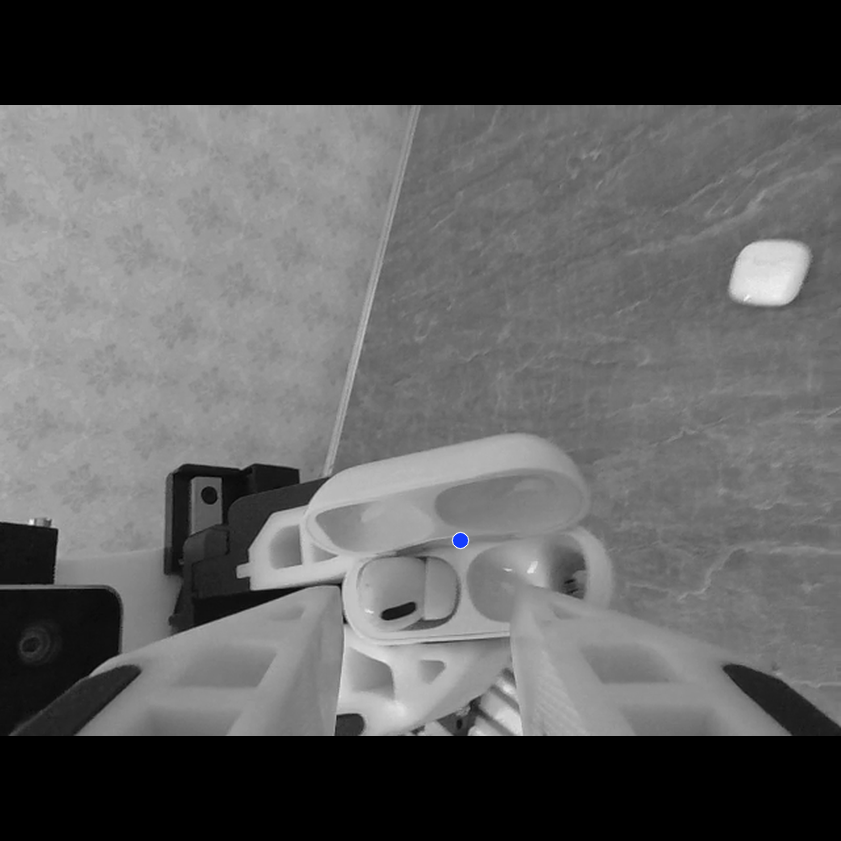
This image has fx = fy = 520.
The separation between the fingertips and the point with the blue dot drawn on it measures 19mm.
